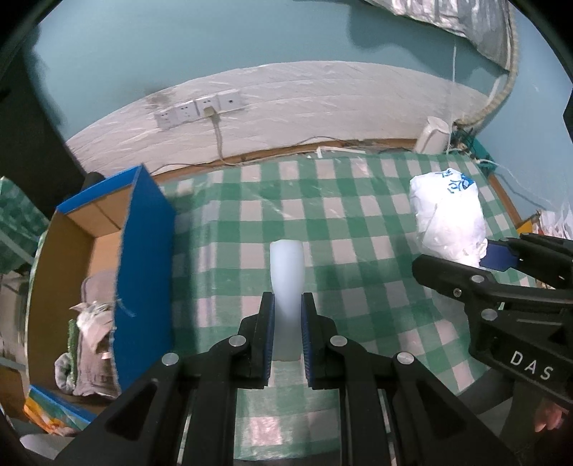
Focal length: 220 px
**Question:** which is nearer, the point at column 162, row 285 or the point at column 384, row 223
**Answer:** point at column 162, row 285

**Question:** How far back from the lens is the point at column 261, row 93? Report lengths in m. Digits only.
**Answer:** 0.660

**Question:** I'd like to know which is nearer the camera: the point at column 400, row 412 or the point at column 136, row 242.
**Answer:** point at column 400, row 412

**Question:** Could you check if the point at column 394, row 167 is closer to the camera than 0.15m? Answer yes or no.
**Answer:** No

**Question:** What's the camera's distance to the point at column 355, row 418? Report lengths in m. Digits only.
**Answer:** 0.043

